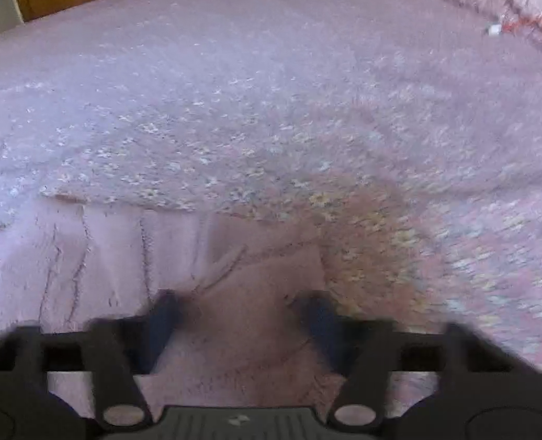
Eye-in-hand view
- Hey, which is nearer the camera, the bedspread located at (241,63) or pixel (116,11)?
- The closer one is the bedspread located at (241,63).
